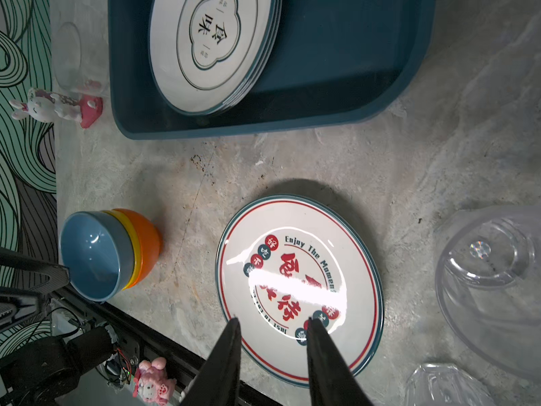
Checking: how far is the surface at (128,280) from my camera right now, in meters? approx. 0.315 m
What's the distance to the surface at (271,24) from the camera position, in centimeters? approx. 21.8 cm
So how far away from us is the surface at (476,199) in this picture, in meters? approx. 0.186 m
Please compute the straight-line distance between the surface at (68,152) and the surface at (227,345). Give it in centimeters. approx. 64.3 cm
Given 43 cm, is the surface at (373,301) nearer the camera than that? yep
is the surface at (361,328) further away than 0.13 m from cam yep
